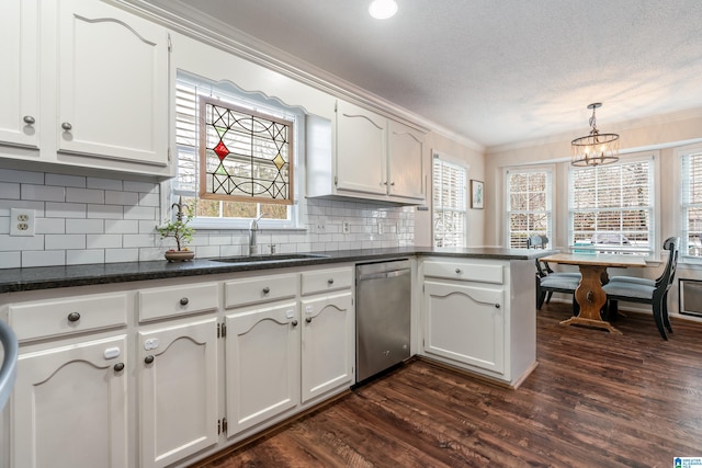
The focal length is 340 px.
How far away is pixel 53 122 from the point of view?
54.0 inches

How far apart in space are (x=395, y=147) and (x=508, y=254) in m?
1.34

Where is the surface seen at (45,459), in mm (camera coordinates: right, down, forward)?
(-1070, 792, 1177)

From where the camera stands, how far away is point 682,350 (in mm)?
3008

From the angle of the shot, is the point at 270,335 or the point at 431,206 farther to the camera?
the point at 431,206

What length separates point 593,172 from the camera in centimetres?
473

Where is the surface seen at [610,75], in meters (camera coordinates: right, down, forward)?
(2.24, -1.38, 2.90)

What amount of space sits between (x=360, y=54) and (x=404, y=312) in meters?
2.01

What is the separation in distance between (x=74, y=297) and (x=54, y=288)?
67 millimetres

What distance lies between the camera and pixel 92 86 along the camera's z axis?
146 cm

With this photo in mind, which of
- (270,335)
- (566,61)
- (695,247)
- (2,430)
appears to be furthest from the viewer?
(695,247)

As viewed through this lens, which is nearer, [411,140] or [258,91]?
[258,91]

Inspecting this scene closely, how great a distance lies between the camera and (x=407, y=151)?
3.13 meters

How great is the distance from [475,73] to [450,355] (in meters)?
2.36

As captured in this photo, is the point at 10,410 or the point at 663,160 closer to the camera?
the point at 10,410

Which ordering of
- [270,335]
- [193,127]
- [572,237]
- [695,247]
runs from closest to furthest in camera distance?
[270,335], [193,127], [695,247], [572,237]

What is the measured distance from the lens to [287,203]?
2.57 meters

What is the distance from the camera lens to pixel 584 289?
3787 millimetres

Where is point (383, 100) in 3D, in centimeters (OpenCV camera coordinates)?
(33, -137, 344)

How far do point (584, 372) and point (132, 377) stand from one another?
2971 millimetres

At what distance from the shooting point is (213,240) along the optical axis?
2.17m

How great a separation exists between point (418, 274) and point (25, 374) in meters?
2.33

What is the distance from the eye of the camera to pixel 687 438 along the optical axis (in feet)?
5.72
